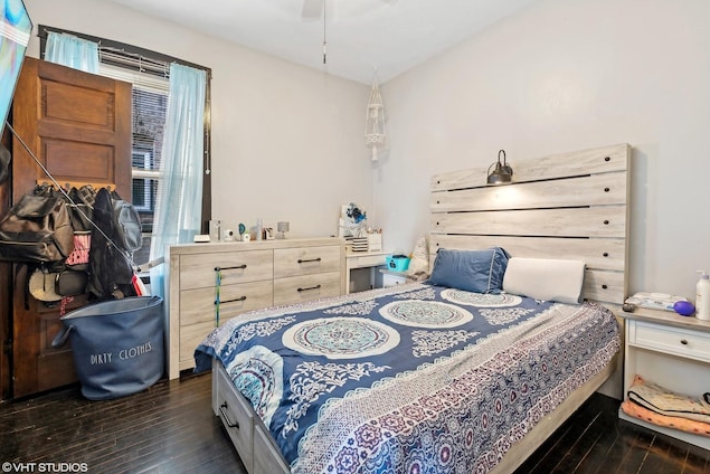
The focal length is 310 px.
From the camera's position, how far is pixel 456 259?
260 centimetres

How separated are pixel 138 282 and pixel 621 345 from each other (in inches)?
138

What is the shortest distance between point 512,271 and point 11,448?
125 inches

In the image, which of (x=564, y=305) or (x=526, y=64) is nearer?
(x=564, y=305)

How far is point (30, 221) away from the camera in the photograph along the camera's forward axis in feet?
6.41

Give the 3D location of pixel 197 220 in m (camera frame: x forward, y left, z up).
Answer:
(2.76, 1.38, 0.14)

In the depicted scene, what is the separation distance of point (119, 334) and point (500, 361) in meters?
2.30

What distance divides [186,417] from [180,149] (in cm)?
206

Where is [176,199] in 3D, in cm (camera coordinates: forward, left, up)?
(266, 152, 32)

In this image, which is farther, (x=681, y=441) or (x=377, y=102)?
(x=377, y=102)

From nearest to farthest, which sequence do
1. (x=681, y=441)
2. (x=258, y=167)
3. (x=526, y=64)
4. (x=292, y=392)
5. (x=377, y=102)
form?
(x=292, y=392) → (x=681, y=441) → (x=526, y=64) → (x=258, y=167) → (x=377, y=102)

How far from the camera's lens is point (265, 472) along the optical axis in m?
1.22

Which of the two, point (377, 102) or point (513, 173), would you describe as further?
point (377, 102)

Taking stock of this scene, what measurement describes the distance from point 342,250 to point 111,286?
1.90m

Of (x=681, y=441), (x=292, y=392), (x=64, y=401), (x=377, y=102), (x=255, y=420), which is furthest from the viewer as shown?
(x=377, y=102)

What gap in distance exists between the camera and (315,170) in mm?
3615

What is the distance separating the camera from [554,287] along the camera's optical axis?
2.18 meters

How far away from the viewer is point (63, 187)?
7.06 feet

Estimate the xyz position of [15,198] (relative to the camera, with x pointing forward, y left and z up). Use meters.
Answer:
(2.03, 2.19, 0.25)

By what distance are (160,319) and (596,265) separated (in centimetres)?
309

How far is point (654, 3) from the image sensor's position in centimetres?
200

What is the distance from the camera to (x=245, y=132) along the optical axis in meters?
3.10

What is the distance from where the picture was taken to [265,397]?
46.9 inches
